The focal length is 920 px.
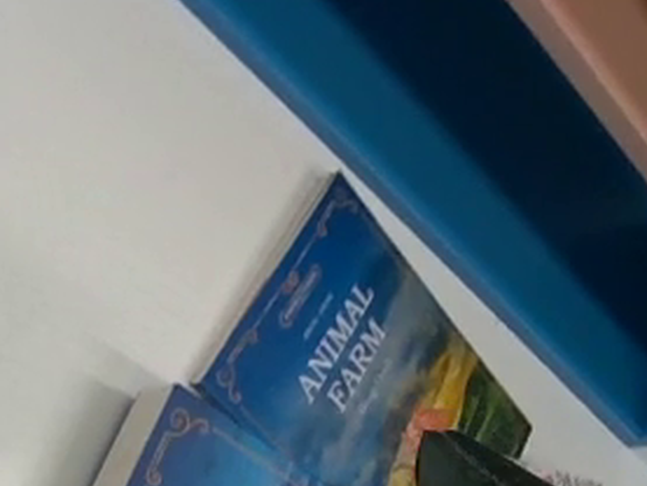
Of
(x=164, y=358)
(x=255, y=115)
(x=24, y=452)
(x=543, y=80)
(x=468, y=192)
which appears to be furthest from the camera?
(x=543, y=80)

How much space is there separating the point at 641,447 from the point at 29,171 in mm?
483

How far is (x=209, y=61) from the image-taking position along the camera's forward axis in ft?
1.454

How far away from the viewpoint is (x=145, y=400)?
35.4 centimetres

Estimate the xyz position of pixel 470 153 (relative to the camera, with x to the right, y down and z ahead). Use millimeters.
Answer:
(85, -51, 565)

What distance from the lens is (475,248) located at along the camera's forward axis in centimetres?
54.9

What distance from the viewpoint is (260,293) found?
0.427m

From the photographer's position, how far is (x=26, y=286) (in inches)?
13.68

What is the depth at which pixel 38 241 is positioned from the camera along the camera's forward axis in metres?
0.356

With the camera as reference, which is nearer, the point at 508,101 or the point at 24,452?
the point at 24,452

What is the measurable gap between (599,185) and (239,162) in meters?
0.322

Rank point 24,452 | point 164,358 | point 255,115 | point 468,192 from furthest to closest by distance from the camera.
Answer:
point 468,192 > point 255,115 > point 164,358 > point 24,452

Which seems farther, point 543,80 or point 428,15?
point 543,80

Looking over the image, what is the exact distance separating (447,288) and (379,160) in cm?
8.9

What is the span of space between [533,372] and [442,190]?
0.440 ft

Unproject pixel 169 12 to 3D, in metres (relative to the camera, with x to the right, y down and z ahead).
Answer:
(-0.072, -0.106, 0.432)

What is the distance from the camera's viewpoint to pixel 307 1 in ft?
1.604

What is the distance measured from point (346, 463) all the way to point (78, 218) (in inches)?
7.01

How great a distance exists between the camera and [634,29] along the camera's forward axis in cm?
44.2

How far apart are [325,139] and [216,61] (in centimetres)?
7.3

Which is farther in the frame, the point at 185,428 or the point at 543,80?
the point at 543,80

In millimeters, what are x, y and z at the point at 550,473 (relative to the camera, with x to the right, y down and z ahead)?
(139, 143, 574)

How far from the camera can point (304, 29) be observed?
1.583ft
